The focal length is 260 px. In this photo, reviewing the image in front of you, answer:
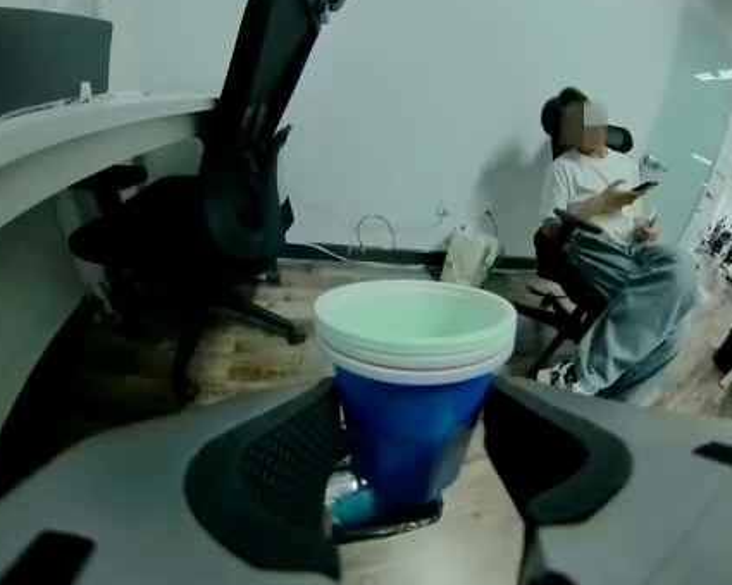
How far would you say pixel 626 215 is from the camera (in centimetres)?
65.8

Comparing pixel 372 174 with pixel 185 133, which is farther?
pixel 372 174

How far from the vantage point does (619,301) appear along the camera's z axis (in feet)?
1.65

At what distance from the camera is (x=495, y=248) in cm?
105.5

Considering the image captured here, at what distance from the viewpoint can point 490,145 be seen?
1.04 m

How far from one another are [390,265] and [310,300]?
1.640 feet

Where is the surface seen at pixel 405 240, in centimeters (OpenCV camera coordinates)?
(20.7, -27.9, 135.0)

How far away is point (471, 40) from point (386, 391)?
1314 mm

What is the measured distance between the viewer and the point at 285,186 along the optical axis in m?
0.71

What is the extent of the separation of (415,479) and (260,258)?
63.9cm

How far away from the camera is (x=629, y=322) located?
46.4 cm

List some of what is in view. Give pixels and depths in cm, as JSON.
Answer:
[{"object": "black office chair", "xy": [236, 202], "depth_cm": 55.3}]

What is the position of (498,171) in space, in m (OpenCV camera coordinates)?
(0.672, -0.620, 1.126)

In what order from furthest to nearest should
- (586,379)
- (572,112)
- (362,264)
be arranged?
1. (362,264)
2. (572,112)
3. (586,379)

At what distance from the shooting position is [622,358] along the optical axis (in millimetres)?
464

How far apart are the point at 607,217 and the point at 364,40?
3.787ft

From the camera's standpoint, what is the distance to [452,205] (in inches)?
48.82
